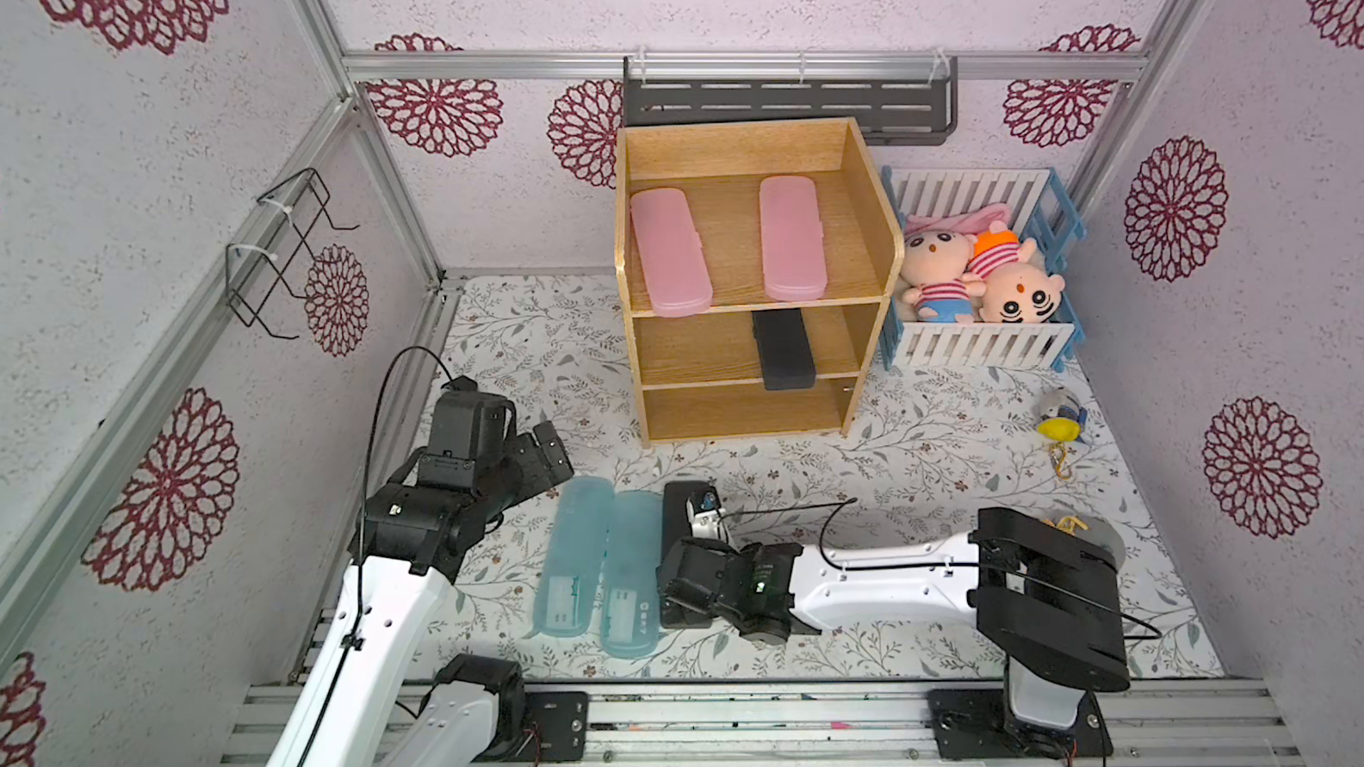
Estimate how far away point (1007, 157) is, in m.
1.11
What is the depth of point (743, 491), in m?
0.95
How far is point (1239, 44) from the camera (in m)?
0.81
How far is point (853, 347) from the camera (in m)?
0.90
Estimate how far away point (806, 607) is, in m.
0.56
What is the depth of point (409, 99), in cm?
100.4
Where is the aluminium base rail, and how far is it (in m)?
(804, 726), 0.770 m
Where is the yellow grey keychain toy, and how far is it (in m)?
(1063, 426), 0.970 m
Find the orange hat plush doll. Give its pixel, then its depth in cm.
(1007, 283), 104.4 cm
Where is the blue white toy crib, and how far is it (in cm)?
(992, 270), 106.5 cm
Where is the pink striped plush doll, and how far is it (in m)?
(936, 247), 1.049 m
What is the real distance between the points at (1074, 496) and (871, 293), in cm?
48.2
